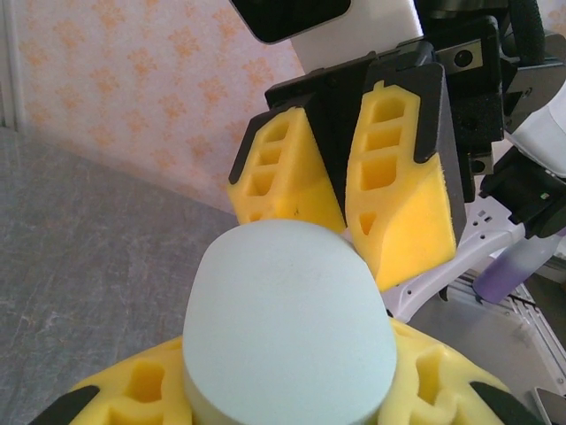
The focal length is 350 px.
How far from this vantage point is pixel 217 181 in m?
0.773

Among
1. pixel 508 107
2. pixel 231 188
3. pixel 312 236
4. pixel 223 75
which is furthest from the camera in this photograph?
pixel 223 75

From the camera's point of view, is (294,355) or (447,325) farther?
(447,325)

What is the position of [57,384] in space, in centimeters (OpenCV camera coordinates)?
(-25.3, 19.6, 39.3)

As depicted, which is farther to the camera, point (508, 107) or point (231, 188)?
point (508, 107)

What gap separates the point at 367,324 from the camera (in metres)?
0.070

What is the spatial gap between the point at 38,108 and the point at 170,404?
34.66 inches

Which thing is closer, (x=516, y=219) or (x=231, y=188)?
(x=231, y=188)

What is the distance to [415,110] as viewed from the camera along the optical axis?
100 mm

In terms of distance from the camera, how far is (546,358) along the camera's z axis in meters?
0.730

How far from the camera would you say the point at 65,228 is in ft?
1.860

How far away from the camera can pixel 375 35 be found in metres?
0.135

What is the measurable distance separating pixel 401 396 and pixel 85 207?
2.199 ft

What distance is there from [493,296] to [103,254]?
32.48 inches

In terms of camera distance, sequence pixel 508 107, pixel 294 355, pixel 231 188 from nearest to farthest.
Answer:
pixel 294 355 → pixel 231 188 → pixel 508 107

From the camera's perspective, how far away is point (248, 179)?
0.123 meters

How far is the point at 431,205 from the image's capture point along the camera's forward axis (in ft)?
0.296

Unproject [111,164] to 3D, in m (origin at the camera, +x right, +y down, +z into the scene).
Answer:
(-0.381, -0.112, 0.790)

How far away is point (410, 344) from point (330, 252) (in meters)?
0.026

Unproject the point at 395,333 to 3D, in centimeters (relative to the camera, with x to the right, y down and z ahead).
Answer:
(2.7, 2.8, 8.0)

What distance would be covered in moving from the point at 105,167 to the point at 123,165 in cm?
6.3

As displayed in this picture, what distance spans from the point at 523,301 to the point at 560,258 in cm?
38.6

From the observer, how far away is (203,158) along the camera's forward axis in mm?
749
